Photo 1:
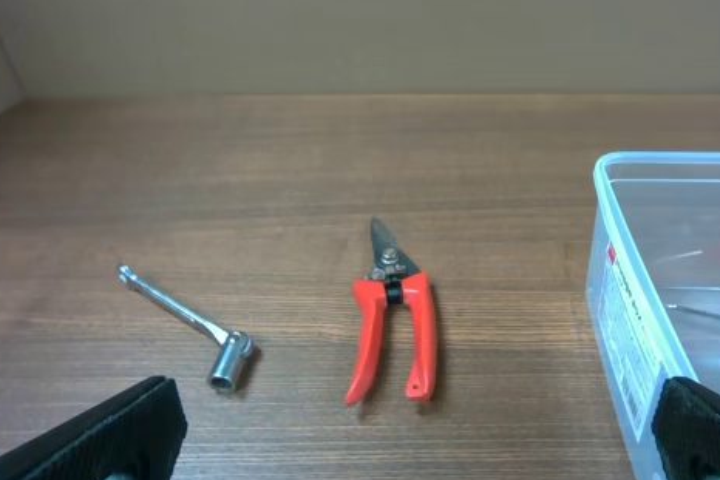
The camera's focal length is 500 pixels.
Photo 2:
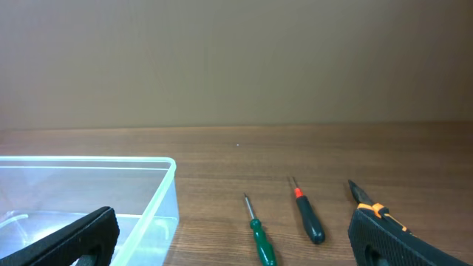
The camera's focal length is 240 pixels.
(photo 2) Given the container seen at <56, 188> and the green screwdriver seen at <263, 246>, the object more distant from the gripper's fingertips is the container.
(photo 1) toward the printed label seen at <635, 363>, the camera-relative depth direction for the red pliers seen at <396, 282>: closer
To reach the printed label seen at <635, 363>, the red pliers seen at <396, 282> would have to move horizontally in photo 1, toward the right.
